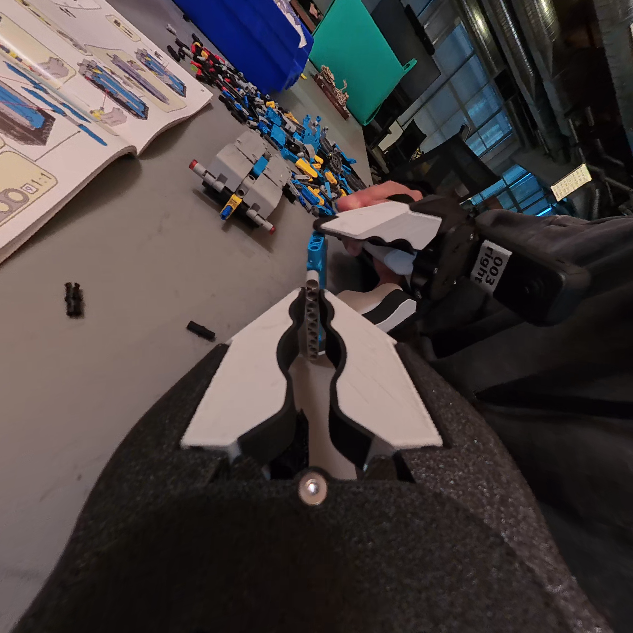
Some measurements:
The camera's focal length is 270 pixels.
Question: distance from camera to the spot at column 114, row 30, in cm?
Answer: 24.6 cm

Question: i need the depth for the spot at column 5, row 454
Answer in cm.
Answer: 8.9 cm

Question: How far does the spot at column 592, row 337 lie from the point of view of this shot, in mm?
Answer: 268 mm

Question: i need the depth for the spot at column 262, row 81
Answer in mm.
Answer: 439 mm

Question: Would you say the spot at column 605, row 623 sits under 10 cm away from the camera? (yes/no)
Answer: no

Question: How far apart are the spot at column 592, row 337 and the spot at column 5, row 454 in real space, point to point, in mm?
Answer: 423 mm

